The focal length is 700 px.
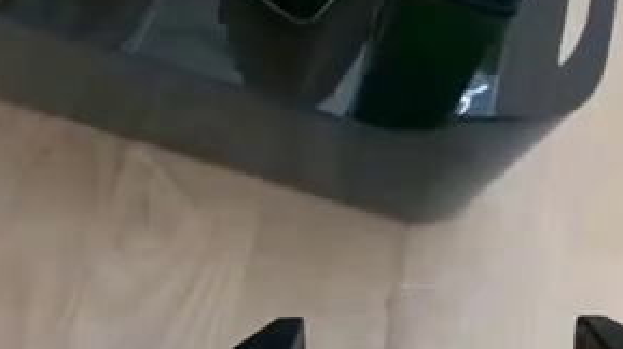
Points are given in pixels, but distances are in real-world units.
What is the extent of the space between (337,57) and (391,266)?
0.081 m

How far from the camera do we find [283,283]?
22.0 centimetres

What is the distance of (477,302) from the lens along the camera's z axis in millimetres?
221

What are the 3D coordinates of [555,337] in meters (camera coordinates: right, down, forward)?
(0.079, 0.053, 0.218)

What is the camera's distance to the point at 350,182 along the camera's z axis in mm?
213

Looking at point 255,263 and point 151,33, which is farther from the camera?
point 151,33

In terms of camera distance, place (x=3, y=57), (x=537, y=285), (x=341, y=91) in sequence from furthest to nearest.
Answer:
1. (x=341, y=91)
2. (x=537, y=285)
3. (x=3, y=57)

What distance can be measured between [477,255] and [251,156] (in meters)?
0.081

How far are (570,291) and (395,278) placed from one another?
60 millimetres

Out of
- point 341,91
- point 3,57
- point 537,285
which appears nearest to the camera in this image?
point 3,57

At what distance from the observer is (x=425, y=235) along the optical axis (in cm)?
23.1

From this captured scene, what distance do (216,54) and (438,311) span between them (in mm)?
118

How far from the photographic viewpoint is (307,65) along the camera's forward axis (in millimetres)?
254

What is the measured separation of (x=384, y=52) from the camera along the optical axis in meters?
0.190

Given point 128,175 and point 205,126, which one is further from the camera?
point 128,175

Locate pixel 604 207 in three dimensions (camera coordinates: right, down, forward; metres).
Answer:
(0.104, 0.012, 0.240)

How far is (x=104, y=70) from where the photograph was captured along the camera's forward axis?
19.3 centimetres

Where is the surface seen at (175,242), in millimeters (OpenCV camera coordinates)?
(-42, 22, 223)

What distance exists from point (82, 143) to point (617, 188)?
186mm

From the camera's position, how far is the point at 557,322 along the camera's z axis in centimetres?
22.0

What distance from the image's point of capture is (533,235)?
9.19 inches

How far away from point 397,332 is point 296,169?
0.197 feet
